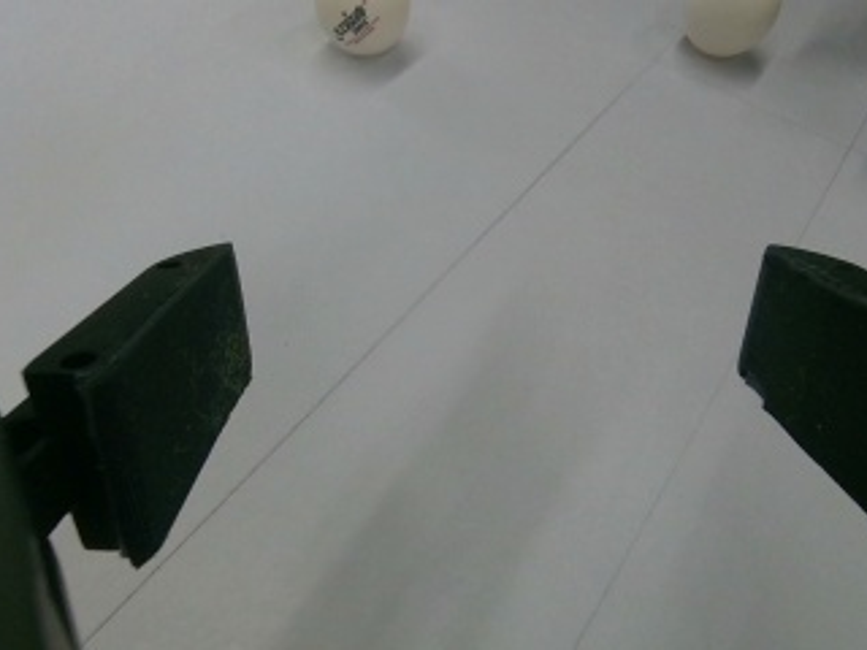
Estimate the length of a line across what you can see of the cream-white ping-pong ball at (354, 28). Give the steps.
Actual size ≈ 3.3 cm
Edges: (323, 28), (405, 28)
Size in pixels = 405 - 323 = 82 px
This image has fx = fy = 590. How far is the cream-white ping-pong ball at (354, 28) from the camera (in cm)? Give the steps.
Depth = focal length * actual size / size in pixels = 590 * 3.3 / 82 = 23.7 cm
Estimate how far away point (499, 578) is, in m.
0.147
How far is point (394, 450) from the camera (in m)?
0.163
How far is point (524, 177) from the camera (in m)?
0.225
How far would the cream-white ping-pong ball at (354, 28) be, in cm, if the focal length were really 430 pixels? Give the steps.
Depth = focal length * actual size / size in pixels = 430 * 3.3 / 82 = 17.3 cm
